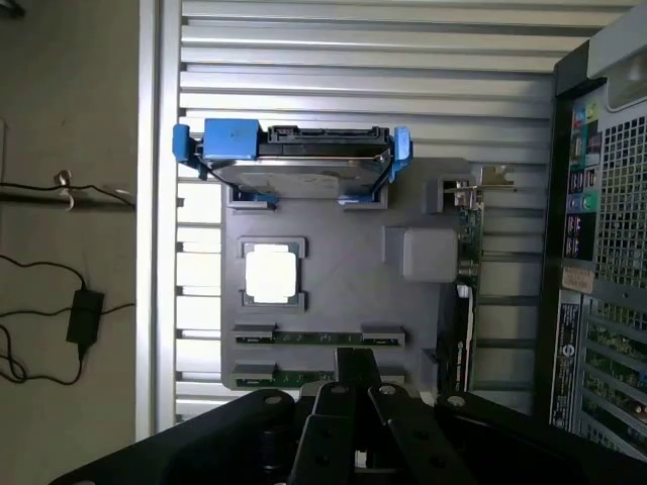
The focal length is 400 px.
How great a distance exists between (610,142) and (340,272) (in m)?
0.224

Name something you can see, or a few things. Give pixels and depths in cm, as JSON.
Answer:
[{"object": "ram", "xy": [288, 379], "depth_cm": 35.0}, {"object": "square chip", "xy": [274, 276], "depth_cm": 33.6}, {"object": "hard drive", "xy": [299, 173], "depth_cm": 22.1}, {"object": "blue bracket", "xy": [229, 139], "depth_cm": 19.4}, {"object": "green card", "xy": [470, 235], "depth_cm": 27.8}, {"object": "gray tray", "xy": [335, 227], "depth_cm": 34.6}]

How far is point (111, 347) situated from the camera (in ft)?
4.038

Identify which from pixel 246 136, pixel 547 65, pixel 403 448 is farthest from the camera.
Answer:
pixel 547 65

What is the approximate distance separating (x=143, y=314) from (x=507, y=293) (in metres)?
0.331

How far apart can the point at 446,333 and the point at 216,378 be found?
21.1 centimetres

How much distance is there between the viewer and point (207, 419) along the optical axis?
0.093 m

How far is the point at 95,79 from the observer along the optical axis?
1193 millimetres

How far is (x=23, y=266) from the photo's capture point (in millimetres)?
1233

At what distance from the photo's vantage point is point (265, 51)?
13.83 inches

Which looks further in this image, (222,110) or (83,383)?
(83,383)

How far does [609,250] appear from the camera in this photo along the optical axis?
0.279 metres

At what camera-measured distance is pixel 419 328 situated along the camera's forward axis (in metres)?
0.348

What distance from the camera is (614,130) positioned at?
280mm

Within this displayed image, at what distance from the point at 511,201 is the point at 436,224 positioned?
7.4 cm

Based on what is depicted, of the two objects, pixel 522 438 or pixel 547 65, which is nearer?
pixel 522 438

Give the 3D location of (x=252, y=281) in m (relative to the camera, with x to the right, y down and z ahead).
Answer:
(-0.059, 0.029, 0.336)

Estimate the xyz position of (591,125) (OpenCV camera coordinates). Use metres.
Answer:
(0.207, -0.094, 0.303)
